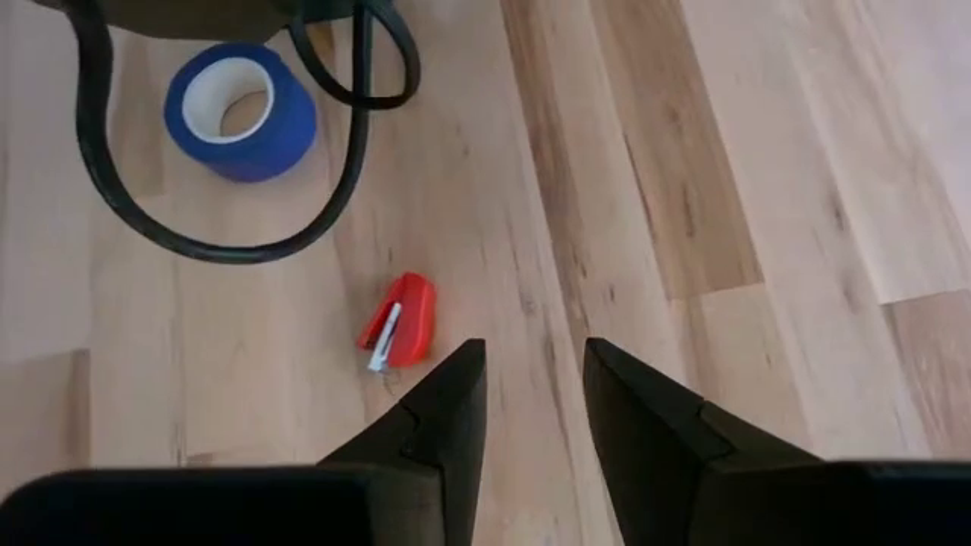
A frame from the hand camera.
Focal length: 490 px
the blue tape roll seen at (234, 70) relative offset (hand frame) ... left: 13.5 cm / up: 6.5 cm / forward: 15.5 cm
